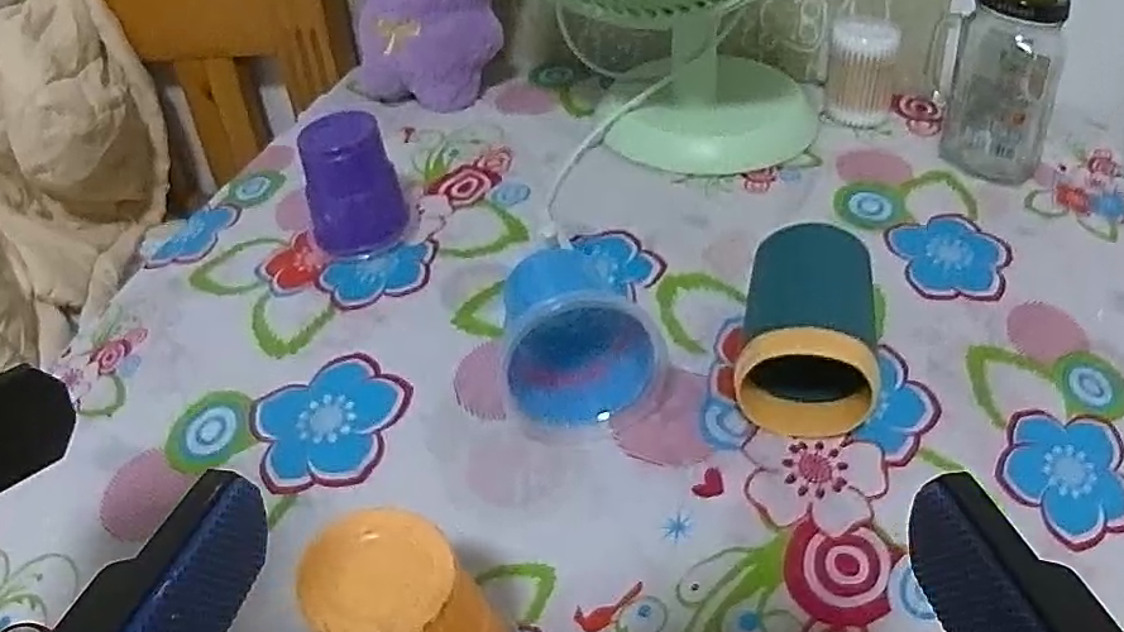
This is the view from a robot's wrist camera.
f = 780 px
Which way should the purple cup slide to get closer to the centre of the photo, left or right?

Right.

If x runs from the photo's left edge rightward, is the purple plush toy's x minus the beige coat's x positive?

Yes.

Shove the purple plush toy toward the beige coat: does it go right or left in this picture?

Left.

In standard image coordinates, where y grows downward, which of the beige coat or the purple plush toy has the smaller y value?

The purple plush toy.

